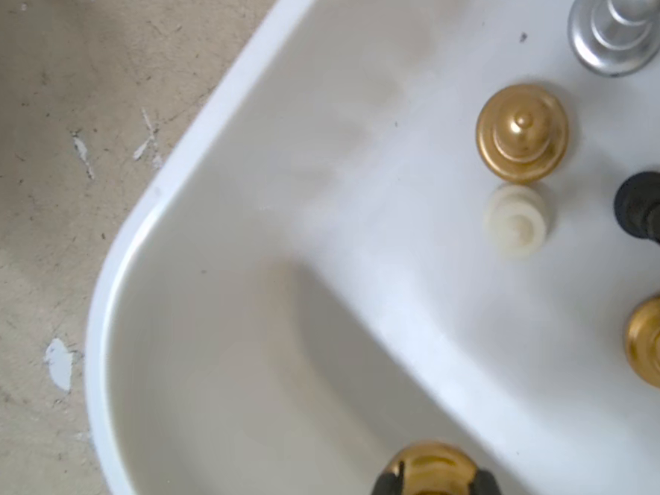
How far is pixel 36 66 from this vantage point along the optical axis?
0.194 metres

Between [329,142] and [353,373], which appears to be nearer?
[329,142]

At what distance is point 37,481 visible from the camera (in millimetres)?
218

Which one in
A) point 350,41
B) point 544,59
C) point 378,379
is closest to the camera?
point 350,41

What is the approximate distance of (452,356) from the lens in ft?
0.503

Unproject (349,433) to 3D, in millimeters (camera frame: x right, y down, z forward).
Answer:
(8, 54, 163)

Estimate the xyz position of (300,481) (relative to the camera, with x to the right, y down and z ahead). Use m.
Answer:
(-0.006, 0.058, 0.144)

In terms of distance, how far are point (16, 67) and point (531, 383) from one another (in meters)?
0.200

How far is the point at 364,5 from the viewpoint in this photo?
0.101m

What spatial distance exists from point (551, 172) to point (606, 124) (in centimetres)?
2.1

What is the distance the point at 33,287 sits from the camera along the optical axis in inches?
8.15

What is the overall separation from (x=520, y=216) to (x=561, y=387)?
0.051 m

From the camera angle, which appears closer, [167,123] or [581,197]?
[581,197]

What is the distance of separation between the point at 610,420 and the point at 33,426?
8.03 inches

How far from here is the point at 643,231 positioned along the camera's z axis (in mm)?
118

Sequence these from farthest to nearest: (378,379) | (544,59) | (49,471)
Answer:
(49,471)
(378,379)
(544,59)

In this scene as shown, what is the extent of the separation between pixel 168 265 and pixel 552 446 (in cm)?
11.8

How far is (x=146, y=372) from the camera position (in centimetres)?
12.2

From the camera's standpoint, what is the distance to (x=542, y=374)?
14.4 cm

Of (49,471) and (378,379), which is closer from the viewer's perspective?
(378,379)

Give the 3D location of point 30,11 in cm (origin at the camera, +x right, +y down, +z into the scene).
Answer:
(-9.9, -7.6, 19.2)

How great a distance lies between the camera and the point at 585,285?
13.7 centimetres

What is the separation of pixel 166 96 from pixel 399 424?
12.6 centimetres
